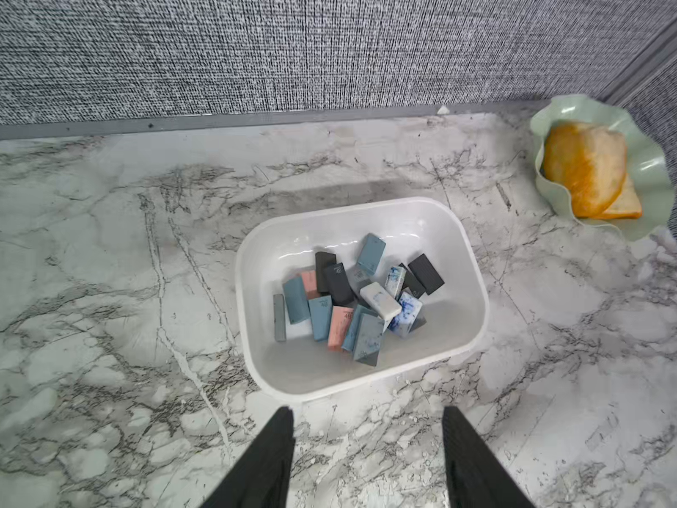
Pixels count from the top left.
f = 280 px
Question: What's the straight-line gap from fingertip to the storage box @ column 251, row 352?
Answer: roughly 17.4 cm

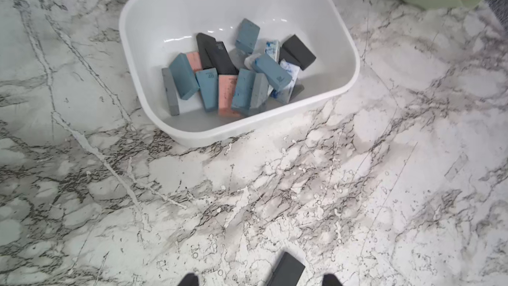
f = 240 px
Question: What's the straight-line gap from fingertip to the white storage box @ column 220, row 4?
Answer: roughly 29.2 cm

